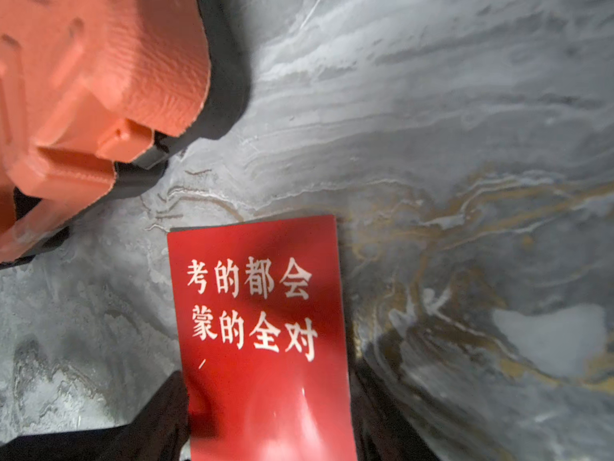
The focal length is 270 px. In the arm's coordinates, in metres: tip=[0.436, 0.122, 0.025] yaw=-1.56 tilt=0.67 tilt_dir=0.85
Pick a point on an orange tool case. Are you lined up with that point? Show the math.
Orange tool case: at (42, 104)
Spot straight below the gripper: (290, 368)
Offset right in the picture ≈ -0.060 m
Offset up in the picture ≈ 0.090 m
Picture right, in the arm's axes = (cos(yaw), sin(yaw)) = (cos(-1.56), sin(-1.56)) = (0.011, -1.000)
Picture up, in the arm's axes = (-sin(yaw), cos(yaw)) = (1.000, 0.011)
Move = offset right * picture right + offset up * picture up = -0.060 * (0.011, -1.000) + 0.090 * (1.000, 0.011) = (0.089, 0.061) m
Target = tip + move = (0.436, 0.122) + (0.089, 0.061) = (0.525, 0.183) m
Distance to move = sqrt(0.089^2 + 0.061^2) = 0.108 m
Lined up (within 0.02 m)? 0.108 >= 0.02, so no
